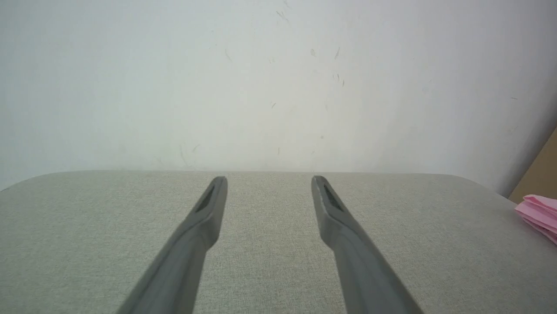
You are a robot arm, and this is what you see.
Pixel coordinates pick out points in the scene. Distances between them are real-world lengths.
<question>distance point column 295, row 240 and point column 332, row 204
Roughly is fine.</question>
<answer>212 millimetres.</answer>
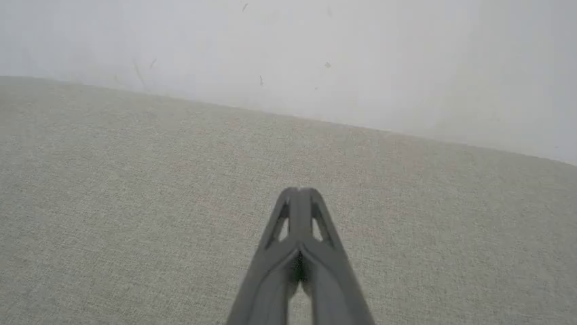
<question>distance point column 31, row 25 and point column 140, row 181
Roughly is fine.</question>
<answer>605 millimetres.</answer>
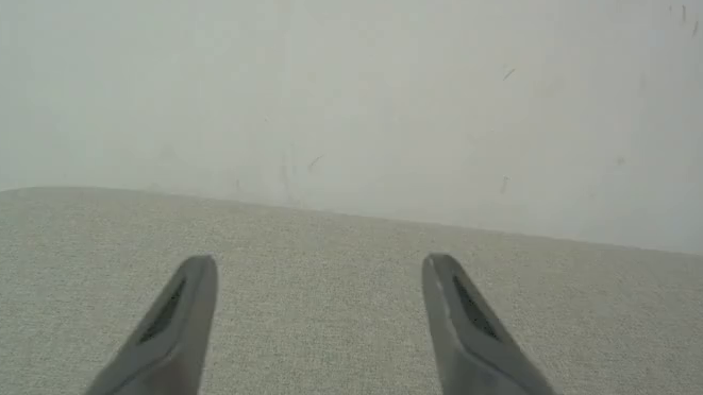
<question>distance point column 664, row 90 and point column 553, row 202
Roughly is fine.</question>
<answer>169 millimetres.</answer>
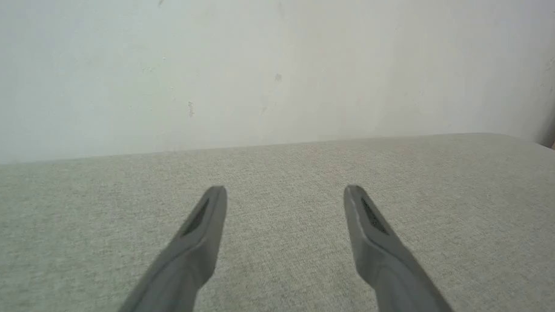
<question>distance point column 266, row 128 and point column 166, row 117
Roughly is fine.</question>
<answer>147 millimetres.</answer>
